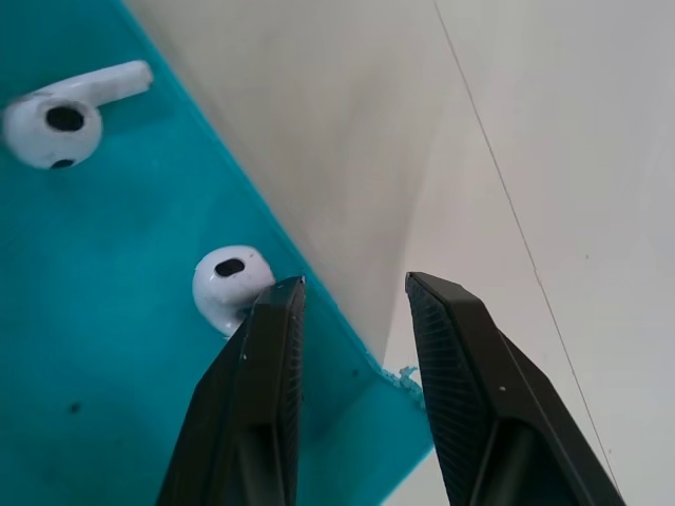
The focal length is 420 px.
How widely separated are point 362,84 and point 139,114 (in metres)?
0.070

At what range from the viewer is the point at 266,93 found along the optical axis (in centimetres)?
12.0

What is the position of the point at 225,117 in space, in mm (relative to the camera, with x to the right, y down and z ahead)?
(-30, -38, 115)

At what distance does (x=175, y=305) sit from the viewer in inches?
4.11

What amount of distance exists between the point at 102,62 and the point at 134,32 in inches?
0.45

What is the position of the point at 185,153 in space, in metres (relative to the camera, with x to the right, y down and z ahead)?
(-0.039, -0.027, 0.110)

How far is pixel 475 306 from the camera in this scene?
0.075 metres

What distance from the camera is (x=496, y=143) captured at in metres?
0.168

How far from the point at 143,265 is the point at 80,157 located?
29 mm

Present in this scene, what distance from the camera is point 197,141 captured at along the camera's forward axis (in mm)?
112

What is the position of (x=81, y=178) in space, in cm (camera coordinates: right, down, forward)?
(-6.1, -1.8, 10.1)

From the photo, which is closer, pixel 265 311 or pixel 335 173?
pixel 265 311

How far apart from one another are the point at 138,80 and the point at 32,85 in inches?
0.98

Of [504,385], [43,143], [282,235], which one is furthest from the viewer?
[282,235]

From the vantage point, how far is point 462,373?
0.065 m

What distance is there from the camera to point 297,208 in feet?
0.408

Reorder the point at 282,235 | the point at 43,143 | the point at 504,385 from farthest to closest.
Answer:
the point at 282,235
the point at 43,143
the point at 504,385

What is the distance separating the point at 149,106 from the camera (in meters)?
0.106

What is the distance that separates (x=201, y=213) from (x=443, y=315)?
7.0cm

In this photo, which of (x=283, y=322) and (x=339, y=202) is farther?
(x=339, y=202)

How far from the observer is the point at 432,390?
0.079m
